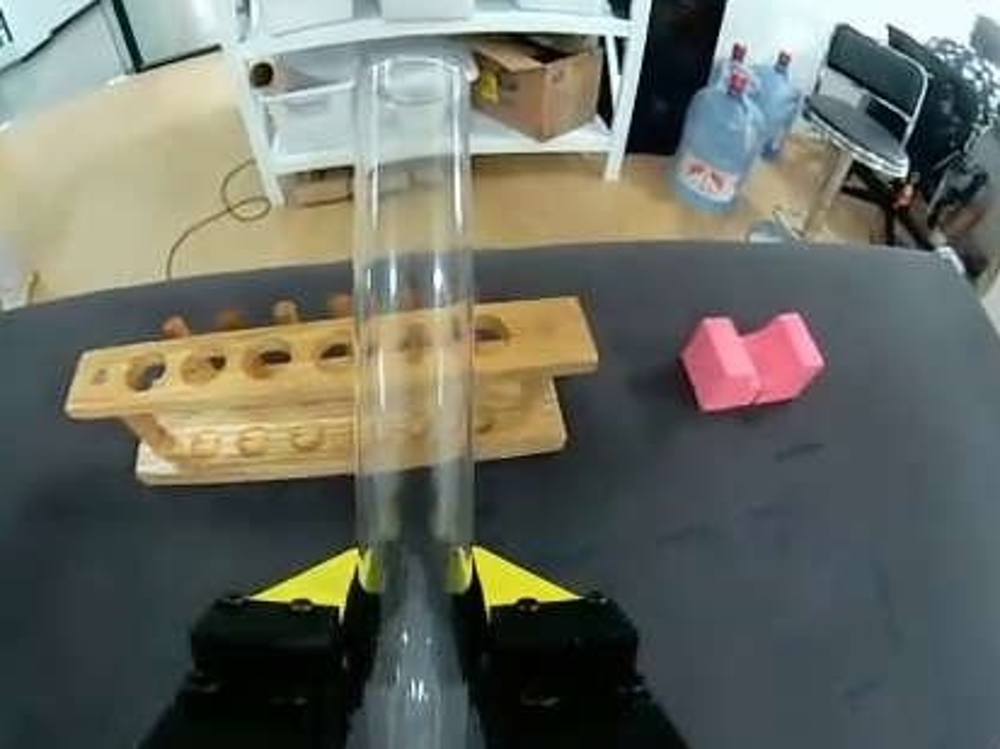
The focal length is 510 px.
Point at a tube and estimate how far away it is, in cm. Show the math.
Position in the image: (410, 105)
Endpoints: (357, 477), (470, 477)
Size in pixels = 470 - 357 = 113 px
True size ~ 2.2 cm
Depth = focal length * true size / size in pixels = 510 * 2.2 / 113 = 9.9 cm
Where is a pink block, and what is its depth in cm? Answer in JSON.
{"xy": [717, 362], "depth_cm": 25.5}
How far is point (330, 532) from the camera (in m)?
0.250
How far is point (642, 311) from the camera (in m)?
0.322
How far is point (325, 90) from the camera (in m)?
1.290
